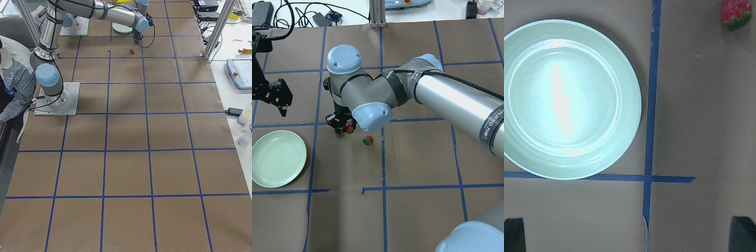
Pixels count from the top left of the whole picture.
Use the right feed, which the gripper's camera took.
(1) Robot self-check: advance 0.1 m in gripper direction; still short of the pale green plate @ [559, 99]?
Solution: Yes
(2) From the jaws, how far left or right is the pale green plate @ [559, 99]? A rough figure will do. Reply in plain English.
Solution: About 0.07 m to the left.
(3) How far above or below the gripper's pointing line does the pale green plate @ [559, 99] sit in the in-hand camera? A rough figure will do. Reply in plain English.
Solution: You need 0.04 m up.
